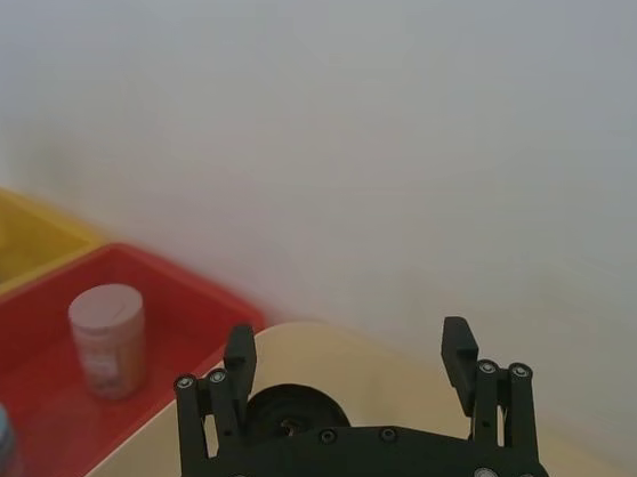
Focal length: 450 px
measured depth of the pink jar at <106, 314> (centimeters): 31.7
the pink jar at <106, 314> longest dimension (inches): 3.4
